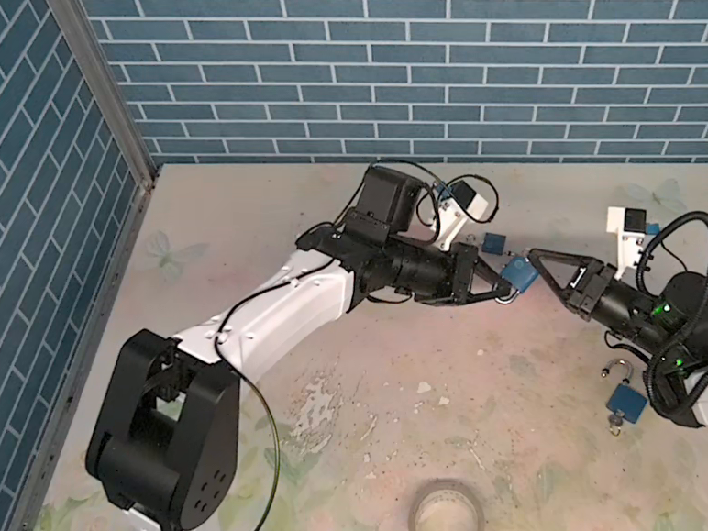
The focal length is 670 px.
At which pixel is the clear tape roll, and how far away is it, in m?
(447, 517), 0.848 m
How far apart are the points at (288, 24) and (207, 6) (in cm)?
12.1
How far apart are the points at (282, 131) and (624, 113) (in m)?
0.603
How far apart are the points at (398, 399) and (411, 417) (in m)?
0.033
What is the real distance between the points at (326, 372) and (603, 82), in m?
0.648
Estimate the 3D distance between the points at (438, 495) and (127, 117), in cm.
81.7
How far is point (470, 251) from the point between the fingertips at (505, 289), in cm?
9.4
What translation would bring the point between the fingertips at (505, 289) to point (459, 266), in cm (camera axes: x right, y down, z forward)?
-5.9, -3.3, -8.1
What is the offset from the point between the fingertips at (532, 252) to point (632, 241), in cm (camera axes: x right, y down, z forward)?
11.7, -1.4, -2.7
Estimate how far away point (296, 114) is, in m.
1.178
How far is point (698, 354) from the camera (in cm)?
72.2
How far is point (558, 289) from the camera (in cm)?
80.7
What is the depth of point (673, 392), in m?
0.733
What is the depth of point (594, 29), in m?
1.043
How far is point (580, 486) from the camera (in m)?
0.879
